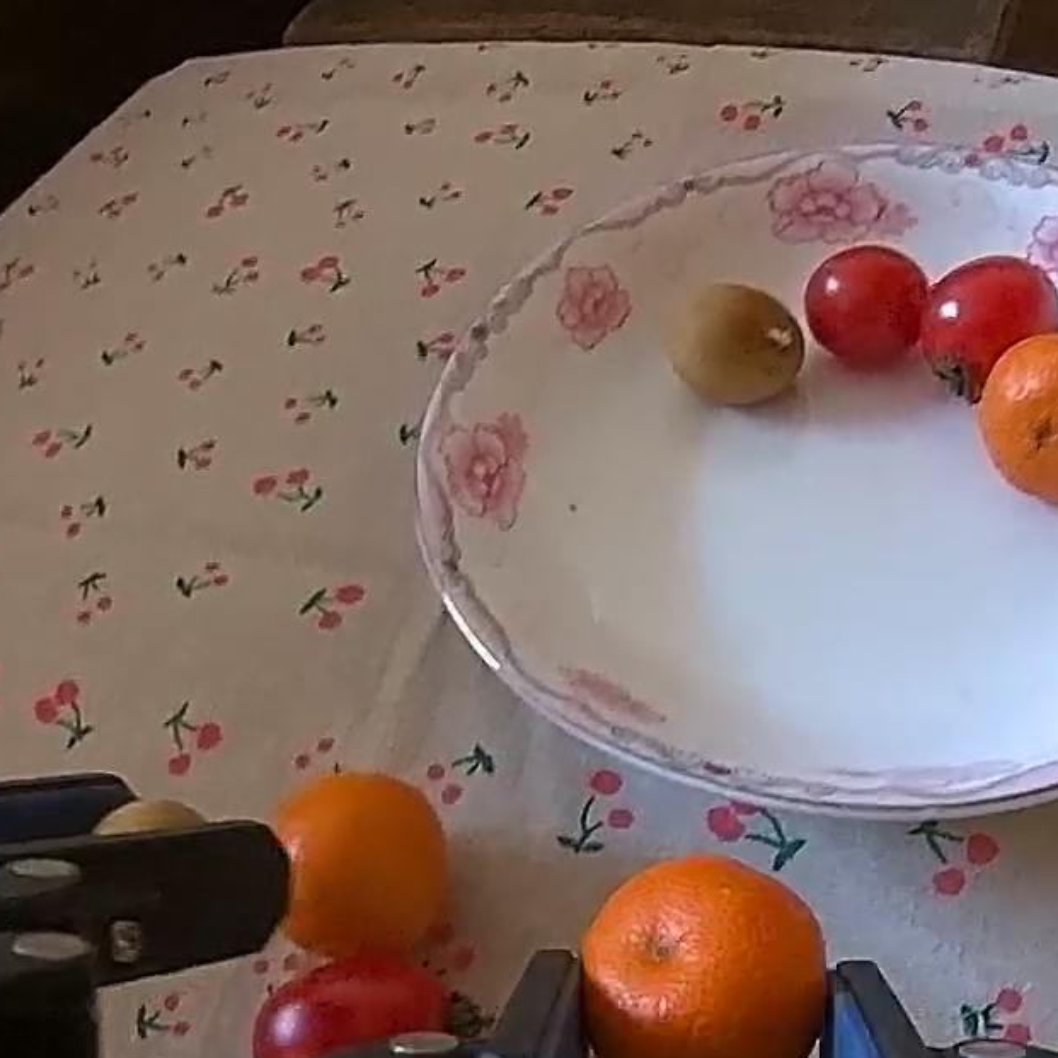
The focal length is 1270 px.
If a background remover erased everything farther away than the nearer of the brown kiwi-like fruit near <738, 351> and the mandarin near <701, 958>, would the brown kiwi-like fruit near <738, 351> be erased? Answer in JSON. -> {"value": "yes"}
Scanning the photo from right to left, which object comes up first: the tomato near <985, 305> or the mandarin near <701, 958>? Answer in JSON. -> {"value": "the tomato"}
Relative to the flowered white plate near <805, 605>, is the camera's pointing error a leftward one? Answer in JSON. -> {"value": "yes"}
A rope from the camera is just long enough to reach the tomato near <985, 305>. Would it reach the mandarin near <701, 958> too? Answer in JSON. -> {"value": "yes"}
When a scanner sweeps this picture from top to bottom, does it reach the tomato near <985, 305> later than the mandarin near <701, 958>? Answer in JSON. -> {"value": "no"}
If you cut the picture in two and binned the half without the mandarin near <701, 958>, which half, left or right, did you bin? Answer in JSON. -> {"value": "left"}
